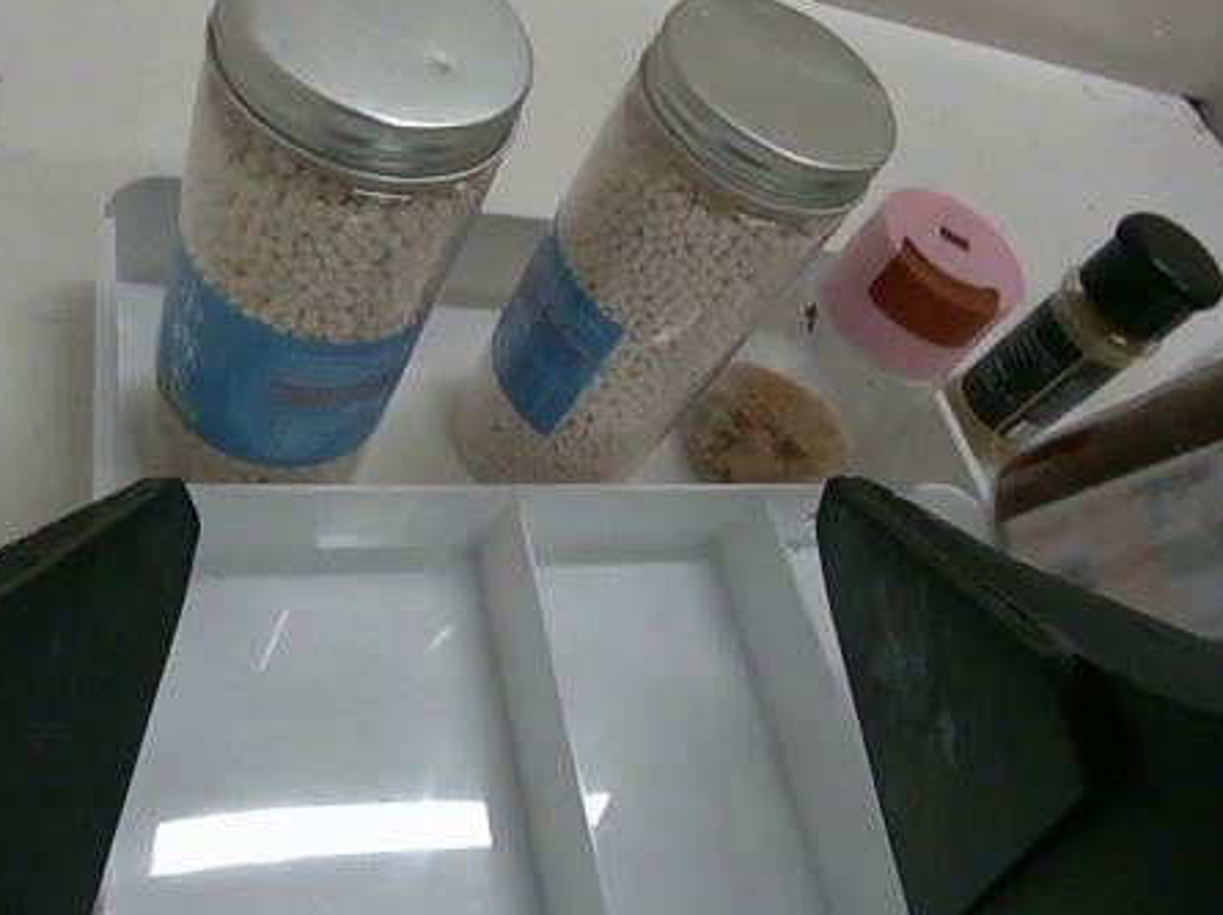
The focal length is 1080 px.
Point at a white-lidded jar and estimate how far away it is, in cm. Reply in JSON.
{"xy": [369, 67], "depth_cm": 18.2}
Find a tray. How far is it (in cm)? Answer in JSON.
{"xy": [504, 754], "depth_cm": 27.5}
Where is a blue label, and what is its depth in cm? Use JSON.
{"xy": [559, 339], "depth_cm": 27.2}
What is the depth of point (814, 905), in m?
0.281
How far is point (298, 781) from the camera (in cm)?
25.3
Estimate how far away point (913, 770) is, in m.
0.113
